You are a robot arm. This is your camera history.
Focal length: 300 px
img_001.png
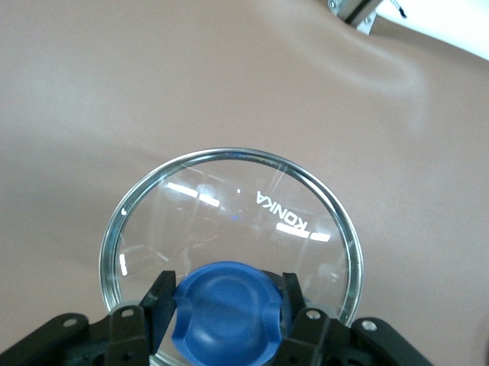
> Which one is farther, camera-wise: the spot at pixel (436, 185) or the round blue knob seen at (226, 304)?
the spot at pixel (436, 185)
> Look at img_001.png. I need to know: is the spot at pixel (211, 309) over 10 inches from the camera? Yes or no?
no
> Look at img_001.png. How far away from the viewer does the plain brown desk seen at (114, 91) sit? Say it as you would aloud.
sixteen inches
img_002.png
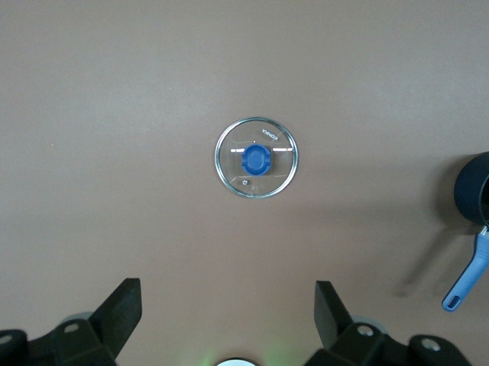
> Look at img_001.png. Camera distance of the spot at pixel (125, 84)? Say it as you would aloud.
seventeen inches
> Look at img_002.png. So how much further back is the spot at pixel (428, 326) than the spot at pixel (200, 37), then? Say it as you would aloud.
four inches
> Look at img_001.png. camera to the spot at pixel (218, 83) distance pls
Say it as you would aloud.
seventeen inches
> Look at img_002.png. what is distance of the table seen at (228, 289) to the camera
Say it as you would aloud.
twenty-seven inches
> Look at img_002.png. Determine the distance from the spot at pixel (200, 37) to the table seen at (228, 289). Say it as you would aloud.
twenty-one inches
